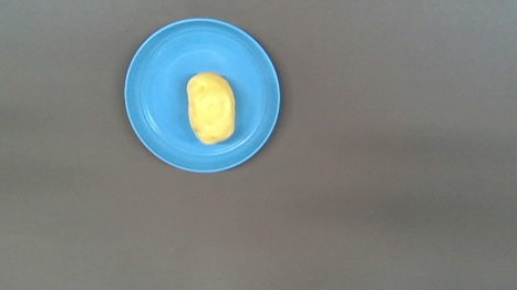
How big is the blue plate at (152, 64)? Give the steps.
Real size ≈ 20.1 cm
Opposite edges: (124, 95), (280, 95)
Apparent size = 280 − 124 = 156 px
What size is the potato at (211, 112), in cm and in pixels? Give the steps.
Real size ≈ 9.0 cm
Opposite edges: (211, 72), (211, 144)
Apparent size = 144 − 72 = 72 px
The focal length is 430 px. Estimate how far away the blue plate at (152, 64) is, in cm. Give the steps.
Depth = focal length × real size ÷ apparent size = 430 × 20.1 ÷ 156 = 55.4 cm
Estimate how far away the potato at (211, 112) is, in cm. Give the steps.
Depth = focal length × real size ÷ apparent size = 430 × 9.0 ÷ 72 = 53.8 cm
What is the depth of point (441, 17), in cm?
53.8
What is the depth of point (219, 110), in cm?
52.7
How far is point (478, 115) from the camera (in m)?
0.570
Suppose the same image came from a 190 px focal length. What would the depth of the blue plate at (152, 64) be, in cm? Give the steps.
Depth = focal length × real size ÷ apparent size = 190 × 20.1 ÷ 156 = 24.5 cm
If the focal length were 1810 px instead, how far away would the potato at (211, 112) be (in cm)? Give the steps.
Depth = focal length × real size ÷ apparent size = 1810 × 9.0 ÷ 72 = 226.2 cm
